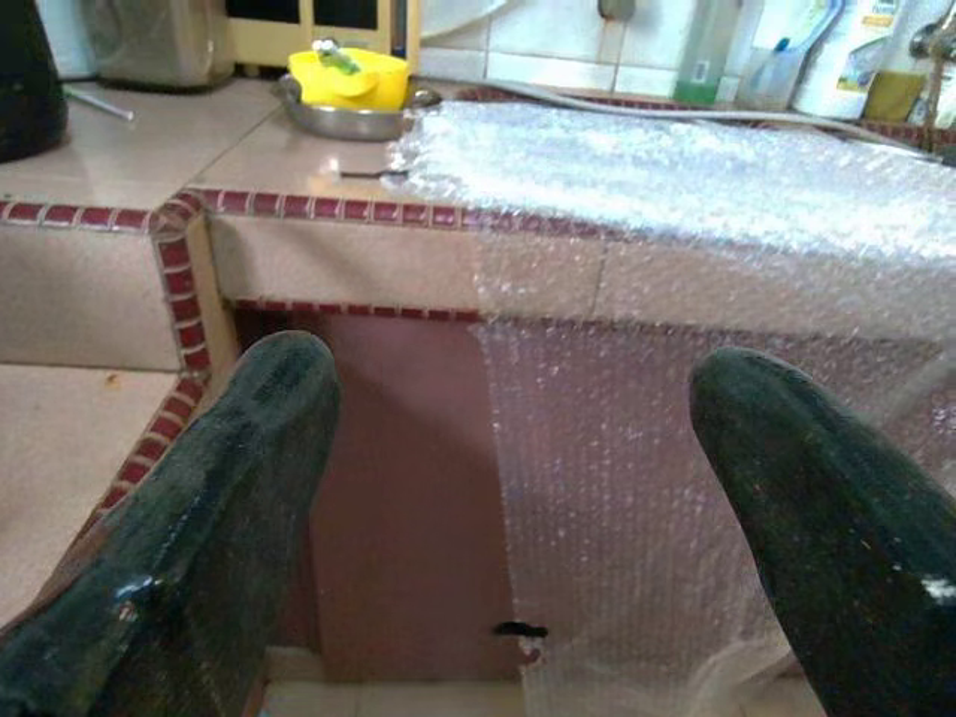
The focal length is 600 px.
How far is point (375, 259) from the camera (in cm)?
41.6
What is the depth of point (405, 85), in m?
0.552
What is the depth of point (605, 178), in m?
0.433
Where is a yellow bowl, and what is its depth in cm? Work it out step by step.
Pixel: (377, 88)
Endpoints: (294, 75), (407, 81)
Size in the image = √((407 - 294)² + (81 - 75)²) = 113 px
True size ≈ 9.9 cm
Distance from the camera = focal length · true size / size in the image = 600 · 9.9 / 113 = 52.6 cm
